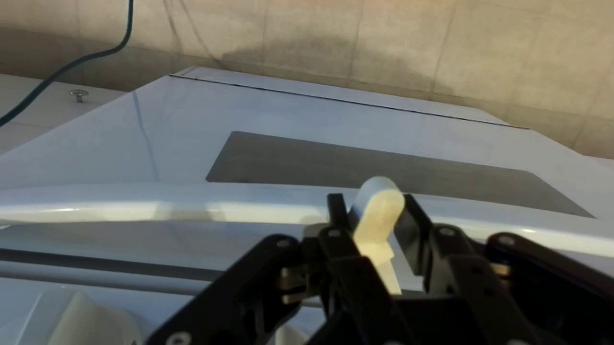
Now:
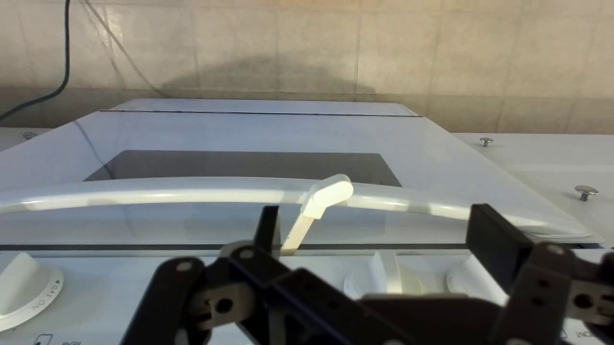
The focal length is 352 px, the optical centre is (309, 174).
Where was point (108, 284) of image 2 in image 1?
out of view
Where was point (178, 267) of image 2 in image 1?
on the gripper
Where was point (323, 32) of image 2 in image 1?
[411, 20]
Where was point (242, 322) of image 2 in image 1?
on the gripper
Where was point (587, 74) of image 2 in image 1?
out of view
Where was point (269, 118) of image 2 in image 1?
[366, 110]
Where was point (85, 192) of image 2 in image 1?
[303, 202]
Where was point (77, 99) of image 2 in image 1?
[123, 58]
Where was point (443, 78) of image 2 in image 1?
[528, 88]
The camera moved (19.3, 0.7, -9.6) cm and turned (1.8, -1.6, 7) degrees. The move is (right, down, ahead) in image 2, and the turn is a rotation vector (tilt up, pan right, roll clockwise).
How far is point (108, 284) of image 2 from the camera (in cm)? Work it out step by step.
Match in image 1: out of view, so can't triangulate
Depth ≈ 25.3 cm
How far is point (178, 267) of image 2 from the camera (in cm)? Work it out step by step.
Match in image 1: it moves with the camera, so can't triangulate
Depth ≈ 10.6 cm
